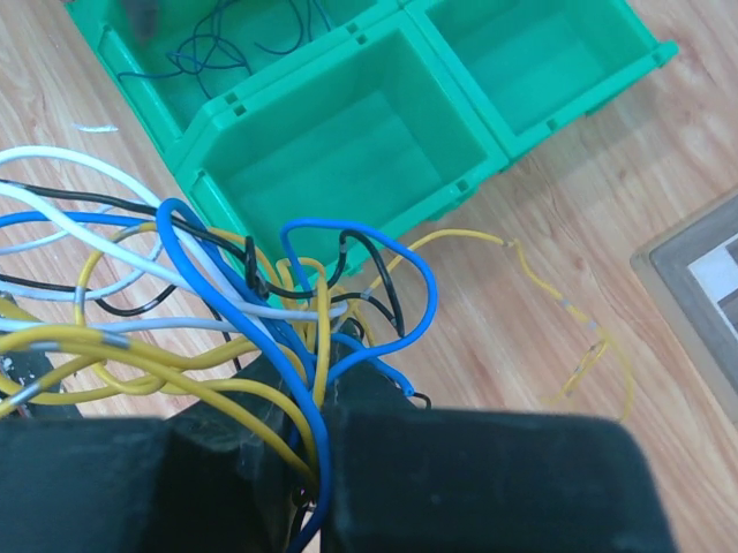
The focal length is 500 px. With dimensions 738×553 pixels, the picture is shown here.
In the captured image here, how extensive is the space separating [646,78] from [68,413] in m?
0.516

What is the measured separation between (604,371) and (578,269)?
0.261 ft

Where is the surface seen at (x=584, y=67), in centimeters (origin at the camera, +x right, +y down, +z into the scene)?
(17.4, -17.0, 41.2)

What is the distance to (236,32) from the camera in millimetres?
374

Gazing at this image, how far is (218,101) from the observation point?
28.9 cm

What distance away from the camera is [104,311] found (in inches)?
13.30

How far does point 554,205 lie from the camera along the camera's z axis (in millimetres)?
396

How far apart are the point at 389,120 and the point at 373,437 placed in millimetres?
374

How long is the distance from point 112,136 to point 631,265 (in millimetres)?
408

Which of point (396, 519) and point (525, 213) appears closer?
point (396, 519)

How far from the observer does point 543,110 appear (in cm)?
40.3

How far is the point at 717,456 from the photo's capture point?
38.9 cm

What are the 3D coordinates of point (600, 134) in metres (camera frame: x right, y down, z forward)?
(0.185, -0.115, 0.409)

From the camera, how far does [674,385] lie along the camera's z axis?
39.1cm

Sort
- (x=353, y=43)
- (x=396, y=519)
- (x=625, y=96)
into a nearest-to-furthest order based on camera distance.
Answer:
1. (x=396, y=519)
2. (x=353, y=43)
3. (x=625, y=96)

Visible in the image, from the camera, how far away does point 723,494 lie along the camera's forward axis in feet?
1.265

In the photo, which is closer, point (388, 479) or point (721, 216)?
point (388, 479)
